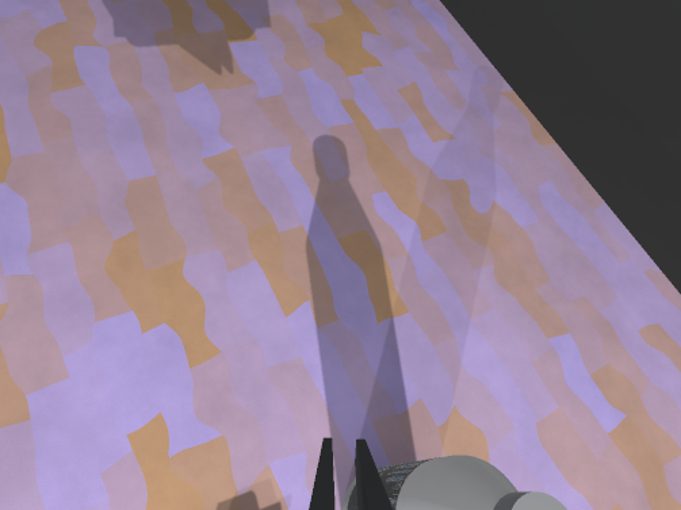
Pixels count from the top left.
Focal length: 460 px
What is the depth value of the spot at pixel column 201, row 507? Answer in mm. Reply in plain English. From the viewpoint of this photo, the spot at pixel column 201, row 507 is 315 mm away.
How far back from the lens is the spot at pixel column 622, row 84? Answer in mm. Reply in plain English. The spot at pixel column 622, row 84 lies at roughly 1783 mm from the camera.
I need to know which of the spot at pixel column 142, row 475 and the spot at pixel column 540, row 328 is farther from the camera. Reply in plain English. Depth comparison of the spot at pixel column 142, row 475 and the spot at pixel column 540, row 328: the farther is the spot at pixel column 540, row 328.
How far away from the viewer does the spot at pixel column 550, row 479 sit? Answer in mm. Reply in plain English. The spot at pixel column 550, row 479 appears at a camera distance of 388 mm.
distance camera the spot at pixel column 639, row 334
Answer in mm. Reply in plain English. The spot at pixel column 639, row 334 lies at roughly 480 mm from the camera.
How far are the spot at pixel column 305, row 135 and the spot at pixel column 142, row 475 from each other? Answer in mm. Reply in plain English. A straight line from the spot at pixel column 305, row 135 to the spot at pixel column 142, row 475 would be 353 mm long.
What is the distance between the spot at pixel column 540, row 328 and the spot at pixel column 201, row 507, measured point to point? Answer in mm. Reply in plain English. A straight line from the spot at pixel column 540, row 328 to the spot at pixel column 201, row 507 would be 340 mm long.
